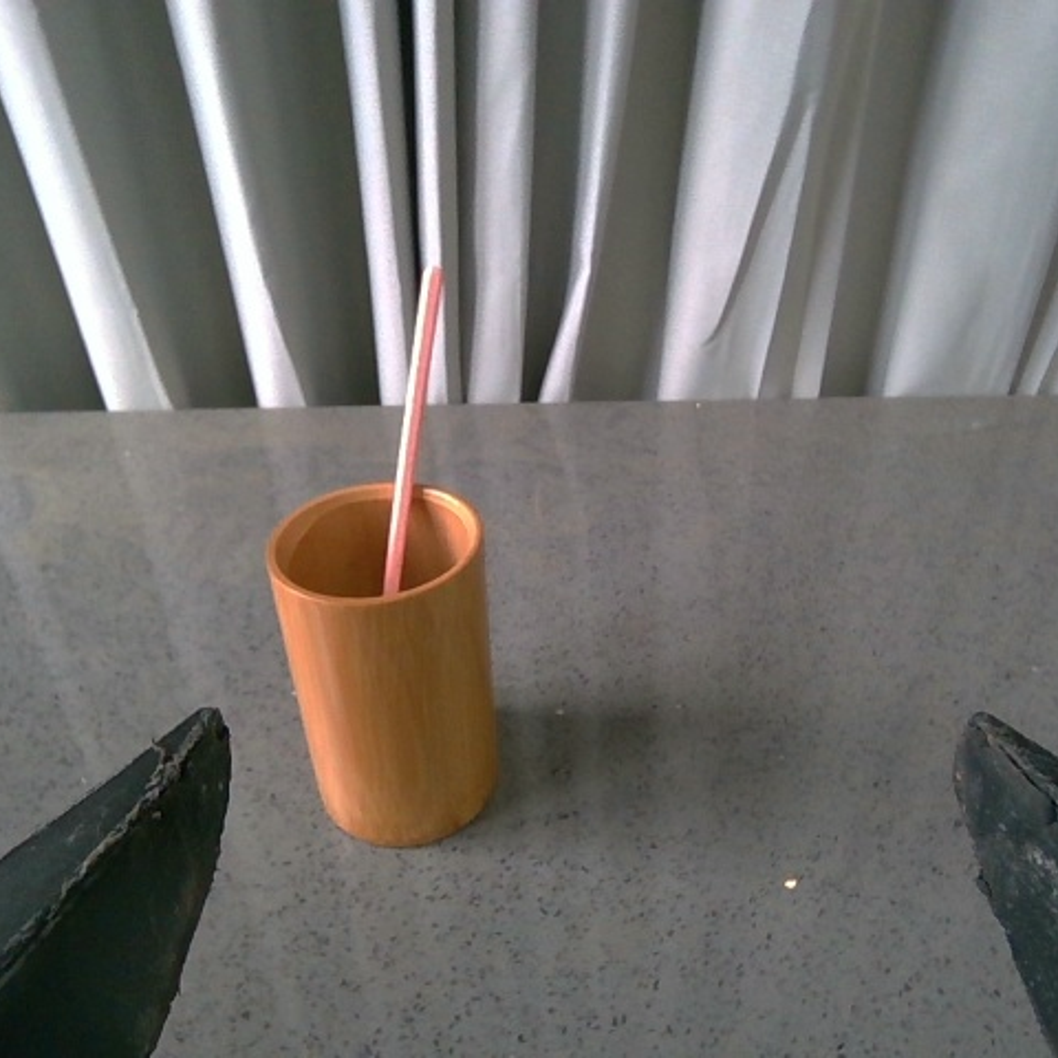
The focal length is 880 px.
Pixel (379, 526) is 0.112 meters above the table.
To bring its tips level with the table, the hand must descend 0.235 meters.
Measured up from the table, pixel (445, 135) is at 0.207 meters.
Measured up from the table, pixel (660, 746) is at 0.000 meters.
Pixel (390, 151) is 0.196 meters above the table.
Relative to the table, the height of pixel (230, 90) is 0.237 meters.
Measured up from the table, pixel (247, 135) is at 0.209 meters.
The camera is 0.309 meters above the table.
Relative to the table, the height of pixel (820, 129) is 0.208 meters.
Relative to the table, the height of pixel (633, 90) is 0.230 meters.
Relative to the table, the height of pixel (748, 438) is 0.000 meters.
